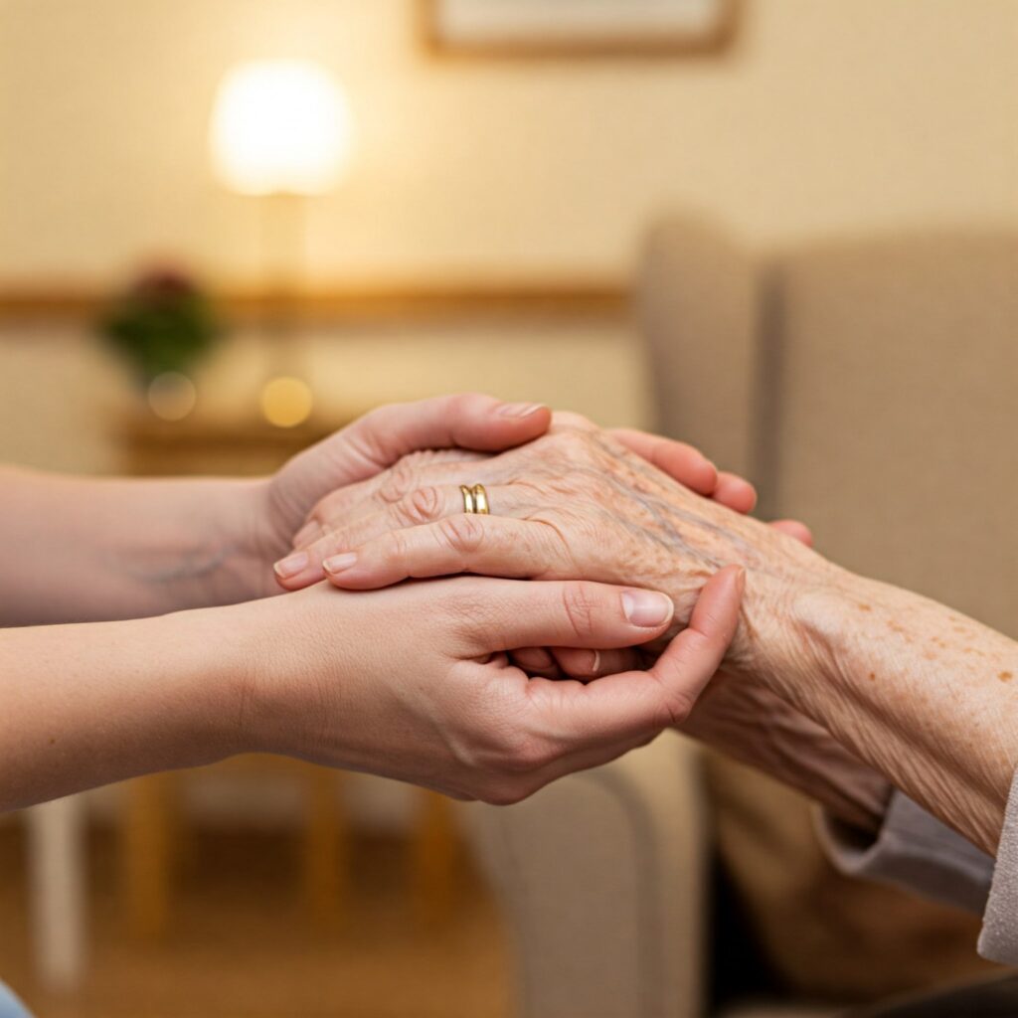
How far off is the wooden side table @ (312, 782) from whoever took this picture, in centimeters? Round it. About 230 centimeters from the camera.
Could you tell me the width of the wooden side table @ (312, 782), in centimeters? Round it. roughly 39 centimeters
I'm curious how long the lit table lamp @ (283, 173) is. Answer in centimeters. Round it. Looks like 46 centimeters.
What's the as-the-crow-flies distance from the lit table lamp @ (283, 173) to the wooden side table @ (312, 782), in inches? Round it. About 30 inches, straight-line.
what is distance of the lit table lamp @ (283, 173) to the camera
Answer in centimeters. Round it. 234 centimeters, roughly.
